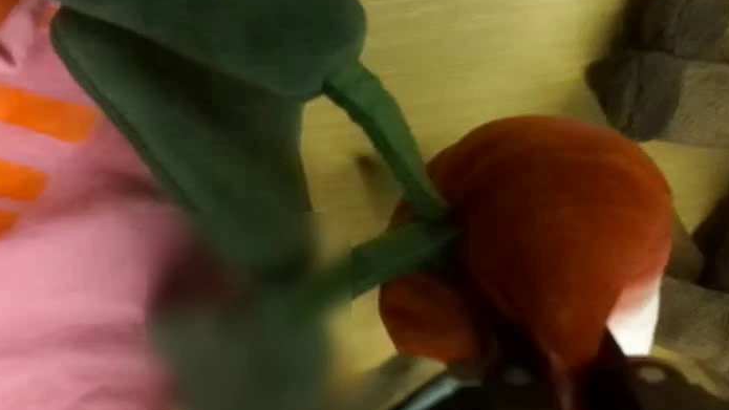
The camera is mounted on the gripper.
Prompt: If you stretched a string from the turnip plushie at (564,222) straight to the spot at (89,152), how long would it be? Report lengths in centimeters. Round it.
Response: 13cm

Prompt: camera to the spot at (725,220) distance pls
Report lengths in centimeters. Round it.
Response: 28cm

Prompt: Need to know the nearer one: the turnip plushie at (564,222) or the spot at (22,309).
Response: the turnip plushie at (564,222)

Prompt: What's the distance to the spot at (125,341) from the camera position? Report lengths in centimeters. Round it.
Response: 23cm

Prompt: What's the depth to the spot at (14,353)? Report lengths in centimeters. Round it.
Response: 22cm

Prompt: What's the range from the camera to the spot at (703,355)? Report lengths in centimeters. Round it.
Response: 24cm

